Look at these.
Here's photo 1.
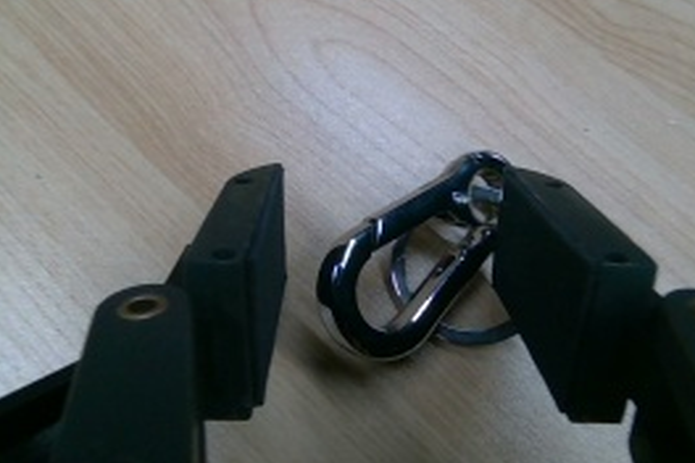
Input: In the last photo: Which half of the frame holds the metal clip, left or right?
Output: Right
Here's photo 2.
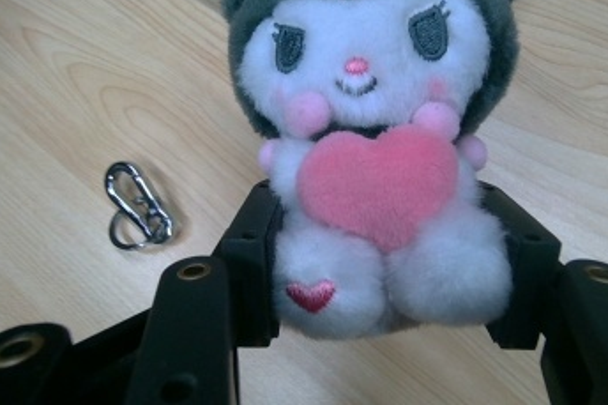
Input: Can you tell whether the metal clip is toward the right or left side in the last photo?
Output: Left
